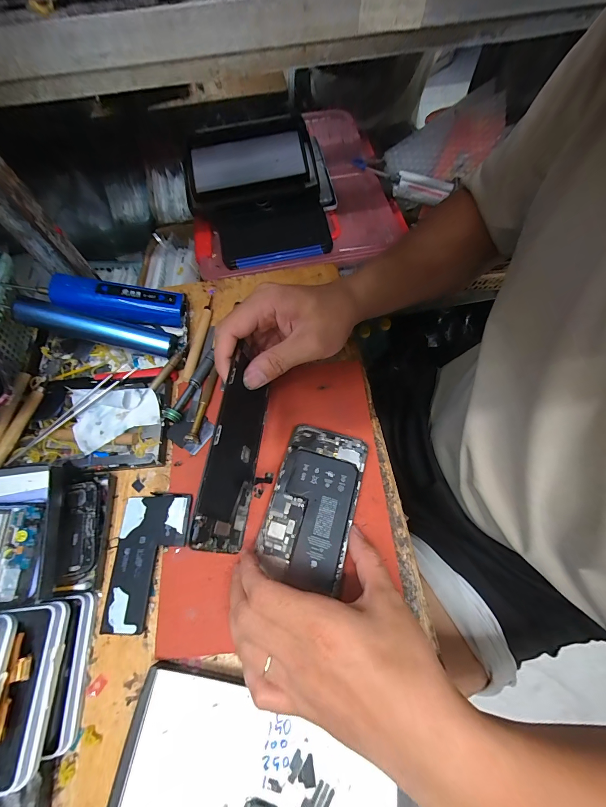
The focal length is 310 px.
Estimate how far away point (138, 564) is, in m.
0.267
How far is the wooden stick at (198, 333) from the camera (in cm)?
37.4
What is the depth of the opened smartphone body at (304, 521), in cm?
28.4
